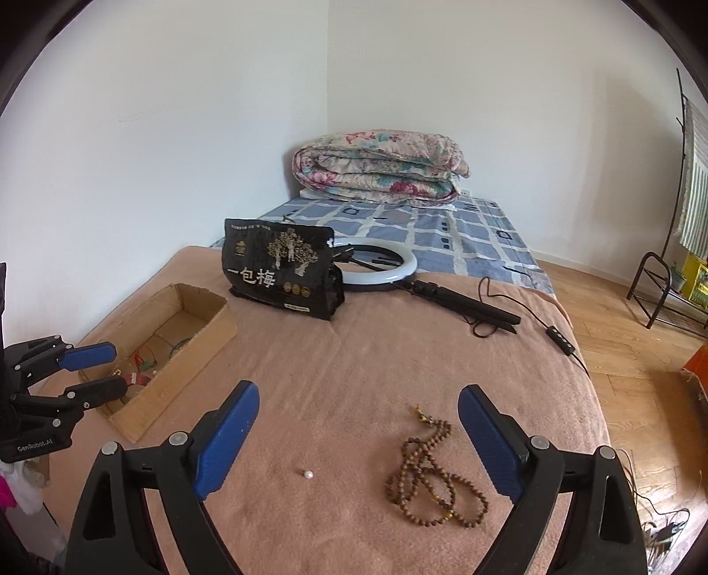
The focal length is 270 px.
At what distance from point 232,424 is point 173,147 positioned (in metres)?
0.787

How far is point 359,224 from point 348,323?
51.0 centimetres

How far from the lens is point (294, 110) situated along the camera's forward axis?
1.009 metres

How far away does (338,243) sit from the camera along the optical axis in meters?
0.666

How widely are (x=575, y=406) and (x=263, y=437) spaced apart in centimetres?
42.4

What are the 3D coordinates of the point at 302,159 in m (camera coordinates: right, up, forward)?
(-0.227, 0.636, 1.040)

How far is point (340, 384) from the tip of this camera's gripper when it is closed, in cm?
22.1

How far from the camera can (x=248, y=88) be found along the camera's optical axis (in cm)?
68.8

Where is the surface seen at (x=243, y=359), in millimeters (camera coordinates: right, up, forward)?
(-163, -77, 370)

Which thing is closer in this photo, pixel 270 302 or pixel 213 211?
pixel 270 302

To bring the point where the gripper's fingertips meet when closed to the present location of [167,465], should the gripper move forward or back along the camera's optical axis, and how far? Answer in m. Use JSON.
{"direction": "back", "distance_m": 0.074}

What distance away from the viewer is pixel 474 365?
1.189 ft

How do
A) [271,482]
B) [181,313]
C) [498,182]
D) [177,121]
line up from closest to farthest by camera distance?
[271,482]
[181,313]
[177,121]
[498,182]

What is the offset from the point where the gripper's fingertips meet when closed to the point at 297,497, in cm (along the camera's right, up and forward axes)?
(-5.8, -15.1, 8.8)

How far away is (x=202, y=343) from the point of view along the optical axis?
33.5 centimetres

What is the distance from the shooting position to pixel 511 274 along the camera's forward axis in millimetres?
609

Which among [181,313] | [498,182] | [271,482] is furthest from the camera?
[498,182]

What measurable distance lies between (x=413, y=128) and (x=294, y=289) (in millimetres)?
1336

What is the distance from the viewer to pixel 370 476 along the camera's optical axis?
0.784ft

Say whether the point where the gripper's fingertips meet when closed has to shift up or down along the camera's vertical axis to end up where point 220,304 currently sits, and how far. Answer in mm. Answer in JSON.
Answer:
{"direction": "up", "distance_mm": 42}

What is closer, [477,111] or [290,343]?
[290,343]

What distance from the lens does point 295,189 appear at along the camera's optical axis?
1.232 m

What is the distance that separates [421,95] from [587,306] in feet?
4.733

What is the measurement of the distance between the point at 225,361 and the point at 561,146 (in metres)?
1.814

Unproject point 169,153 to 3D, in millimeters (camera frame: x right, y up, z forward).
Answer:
(-496, 413, 517)

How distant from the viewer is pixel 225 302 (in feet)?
1.263

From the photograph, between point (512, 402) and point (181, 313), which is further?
point (181, 313)
